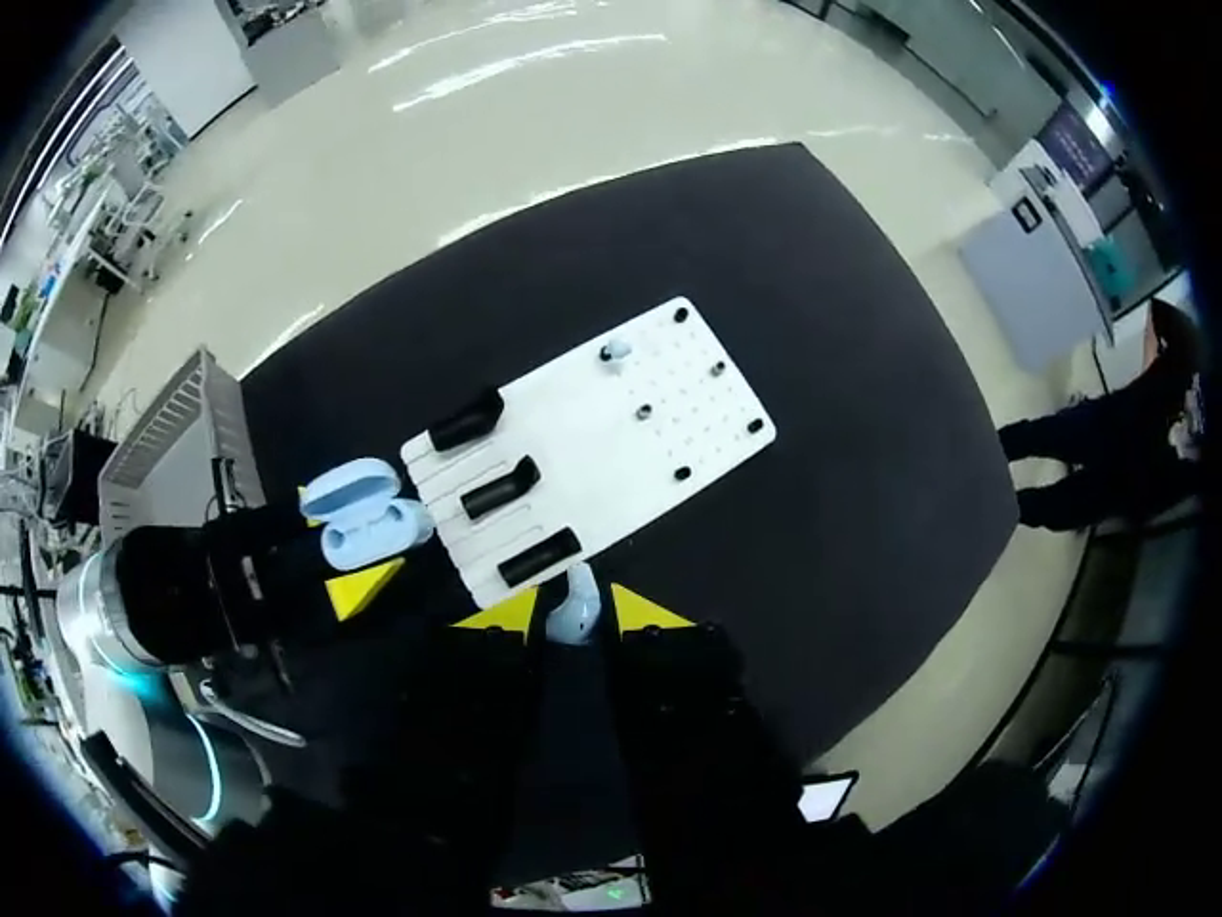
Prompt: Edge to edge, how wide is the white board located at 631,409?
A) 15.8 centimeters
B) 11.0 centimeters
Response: A)

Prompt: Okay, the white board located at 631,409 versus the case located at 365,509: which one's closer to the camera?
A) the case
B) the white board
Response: A)

